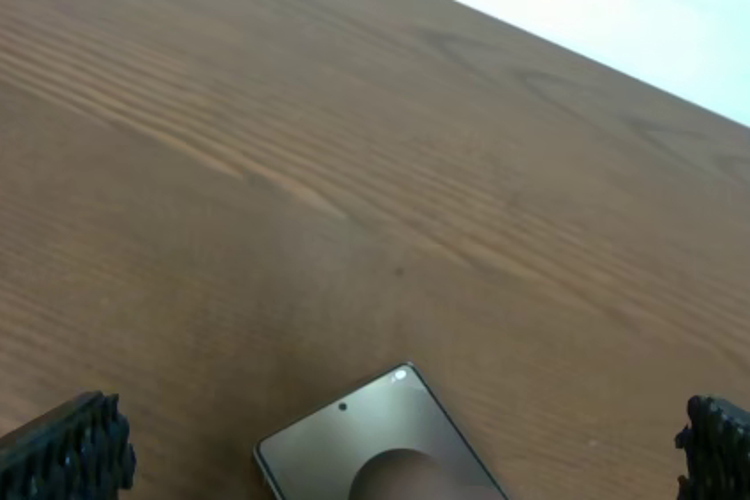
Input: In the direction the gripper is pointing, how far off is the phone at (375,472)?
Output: About 3.4 inches.
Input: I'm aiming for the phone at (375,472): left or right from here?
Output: Left.
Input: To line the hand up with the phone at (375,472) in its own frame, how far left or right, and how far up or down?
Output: Left 0.6 inches, down 4.4 inches.
